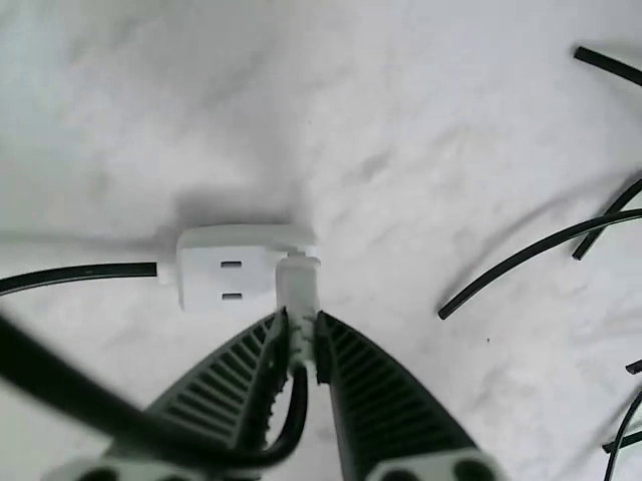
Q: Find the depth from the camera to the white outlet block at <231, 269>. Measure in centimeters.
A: Roughly 16.9 centimeters.
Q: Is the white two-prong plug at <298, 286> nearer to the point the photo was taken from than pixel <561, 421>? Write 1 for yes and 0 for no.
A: 1
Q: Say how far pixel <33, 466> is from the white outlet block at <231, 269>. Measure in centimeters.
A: About 12.4 centimeters, straight-line.
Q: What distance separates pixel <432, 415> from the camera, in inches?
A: Approximately 3.5 inches.
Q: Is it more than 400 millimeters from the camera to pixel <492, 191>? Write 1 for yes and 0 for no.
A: 0
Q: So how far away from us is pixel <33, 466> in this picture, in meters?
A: Estimated at 0.191 meters.
